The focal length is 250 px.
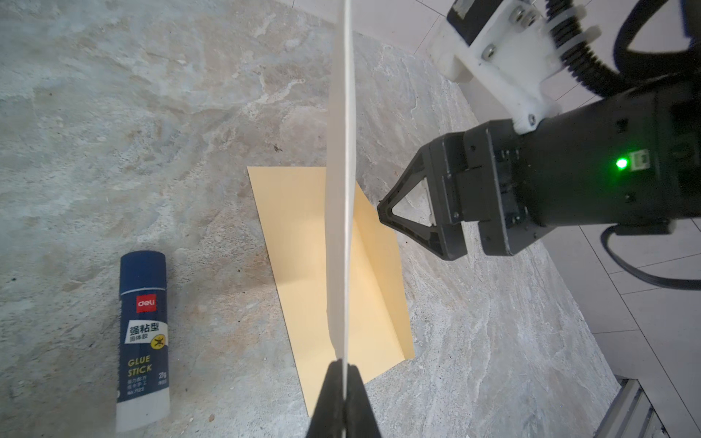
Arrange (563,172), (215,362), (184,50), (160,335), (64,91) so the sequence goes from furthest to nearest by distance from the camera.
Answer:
(184,50) → (64,91) → (215,362) → (160,335) → (563,172)

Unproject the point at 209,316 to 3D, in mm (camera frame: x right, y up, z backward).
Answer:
(-99, -60, -189)

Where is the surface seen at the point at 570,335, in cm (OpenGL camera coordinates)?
(39.5, -16.2, -41.4)

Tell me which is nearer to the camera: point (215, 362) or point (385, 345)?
point (215, 362)

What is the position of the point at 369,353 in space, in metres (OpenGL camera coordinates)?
(0.030, -0.109, -0.236)

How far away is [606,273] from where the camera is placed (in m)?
0.470

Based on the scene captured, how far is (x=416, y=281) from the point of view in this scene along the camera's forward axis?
0.299 m

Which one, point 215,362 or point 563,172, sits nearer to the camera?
point 563,172

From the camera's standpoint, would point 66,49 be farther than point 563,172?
Yes

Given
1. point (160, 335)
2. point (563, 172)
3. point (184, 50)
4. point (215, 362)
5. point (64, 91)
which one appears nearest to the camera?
point (563, 172)

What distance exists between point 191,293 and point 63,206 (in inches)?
4.12

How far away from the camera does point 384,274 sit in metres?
0.264

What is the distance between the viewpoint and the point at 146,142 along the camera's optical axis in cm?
21.7

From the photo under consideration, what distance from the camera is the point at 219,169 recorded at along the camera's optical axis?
0.783ft

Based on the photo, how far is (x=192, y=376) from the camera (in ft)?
0.562

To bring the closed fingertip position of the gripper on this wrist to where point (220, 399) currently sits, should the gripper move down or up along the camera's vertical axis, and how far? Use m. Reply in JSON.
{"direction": "down", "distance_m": 0.059}

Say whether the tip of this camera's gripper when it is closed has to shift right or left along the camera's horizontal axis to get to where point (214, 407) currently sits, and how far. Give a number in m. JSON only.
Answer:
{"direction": "left", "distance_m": 0.085}

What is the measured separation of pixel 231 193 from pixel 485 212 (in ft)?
0.691

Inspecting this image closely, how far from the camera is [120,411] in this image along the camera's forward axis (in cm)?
13.6

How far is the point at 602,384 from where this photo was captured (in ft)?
1.320

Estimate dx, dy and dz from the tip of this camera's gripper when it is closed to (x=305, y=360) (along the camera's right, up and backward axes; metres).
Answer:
(-0.027, -0.050, -0.114)

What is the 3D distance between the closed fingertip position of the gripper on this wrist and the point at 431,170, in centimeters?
11.1

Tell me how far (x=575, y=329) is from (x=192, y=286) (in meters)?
0.594

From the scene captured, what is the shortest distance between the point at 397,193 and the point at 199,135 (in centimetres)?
20.0

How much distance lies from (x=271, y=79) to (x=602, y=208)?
1.123ft

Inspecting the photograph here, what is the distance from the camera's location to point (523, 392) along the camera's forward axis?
1.026 feet

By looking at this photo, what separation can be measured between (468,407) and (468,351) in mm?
55
